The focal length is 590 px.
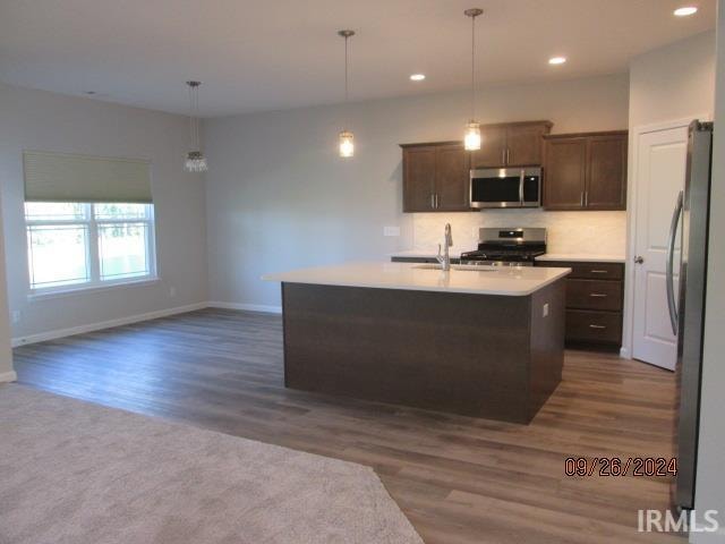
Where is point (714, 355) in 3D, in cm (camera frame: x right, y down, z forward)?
(138, 33, 234)

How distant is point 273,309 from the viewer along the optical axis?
7969 millimetres

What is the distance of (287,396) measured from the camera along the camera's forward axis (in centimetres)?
437

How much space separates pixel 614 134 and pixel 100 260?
5.82m

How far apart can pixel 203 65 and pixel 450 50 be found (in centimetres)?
218

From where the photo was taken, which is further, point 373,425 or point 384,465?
point 373,425

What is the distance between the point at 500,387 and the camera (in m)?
3.76

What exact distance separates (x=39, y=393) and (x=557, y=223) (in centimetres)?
504

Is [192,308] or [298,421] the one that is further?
[192,308]

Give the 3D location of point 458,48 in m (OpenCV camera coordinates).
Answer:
(0.78, -1.83, 4.84)

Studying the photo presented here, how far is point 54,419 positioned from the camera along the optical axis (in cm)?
393

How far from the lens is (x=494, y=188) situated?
614cm

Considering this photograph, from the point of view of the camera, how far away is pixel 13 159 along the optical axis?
19.9ft

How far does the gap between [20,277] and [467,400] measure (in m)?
4.86

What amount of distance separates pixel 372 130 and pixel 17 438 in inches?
195

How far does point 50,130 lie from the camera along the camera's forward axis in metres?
6.39

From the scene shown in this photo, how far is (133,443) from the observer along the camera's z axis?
3508 mm

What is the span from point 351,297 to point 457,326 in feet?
2.58

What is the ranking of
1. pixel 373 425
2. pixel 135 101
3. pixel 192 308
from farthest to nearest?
pixel 192 308 > pixel 135 101 > pixel 373 425

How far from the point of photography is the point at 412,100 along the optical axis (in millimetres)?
6852

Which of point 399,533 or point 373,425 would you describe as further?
point 373,425

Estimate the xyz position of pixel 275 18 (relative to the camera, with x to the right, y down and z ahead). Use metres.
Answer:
(-0.60, -1.75, 4.09)

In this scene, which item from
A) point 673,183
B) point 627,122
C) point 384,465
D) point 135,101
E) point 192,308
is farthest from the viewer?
point 192,308
